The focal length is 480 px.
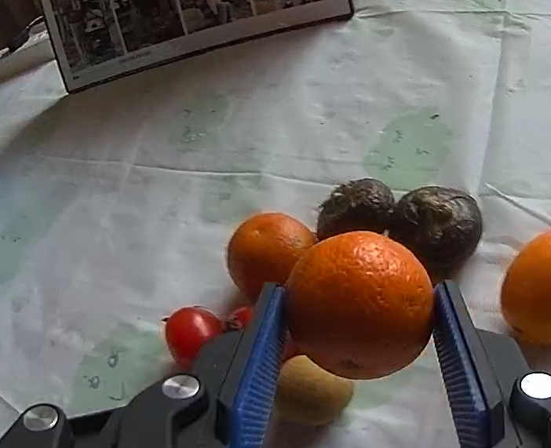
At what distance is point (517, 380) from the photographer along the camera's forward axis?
0.240 feet

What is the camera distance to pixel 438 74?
0.280 meters

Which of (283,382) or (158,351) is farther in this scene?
(158,351)

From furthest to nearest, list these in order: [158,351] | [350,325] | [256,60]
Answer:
[256,60] → [158,351] → [350,325]

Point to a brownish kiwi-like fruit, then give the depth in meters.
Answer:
(314, 396), 0.156 meters

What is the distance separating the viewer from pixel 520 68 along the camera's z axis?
0.852ft

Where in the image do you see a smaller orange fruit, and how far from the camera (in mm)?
(271, 253), 194 mm

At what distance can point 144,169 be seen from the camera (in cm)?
31.1

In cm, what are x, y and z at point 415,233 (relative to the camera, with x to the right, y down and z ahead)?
(5.5, 0.4, 18.6)

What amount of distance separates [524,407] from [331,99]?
25.3 cm

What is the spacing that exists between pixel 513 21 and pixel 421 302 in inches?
11.18

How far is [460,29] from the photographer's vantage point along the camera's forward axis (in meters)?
0.307

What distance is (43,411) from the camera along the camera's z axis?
0.074m

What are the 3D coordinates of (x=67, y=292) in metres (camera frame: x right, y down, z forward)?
(-0.120, 0.041, 0.257)

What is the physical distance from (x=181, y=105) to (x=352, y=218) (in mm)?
208

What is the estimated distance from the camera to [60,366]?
0.735ft

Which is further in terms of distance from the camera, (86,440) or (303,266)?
(303,266)

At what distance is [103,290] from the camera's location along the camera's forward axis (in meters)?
0.248

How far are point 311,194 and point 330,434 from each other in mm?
123
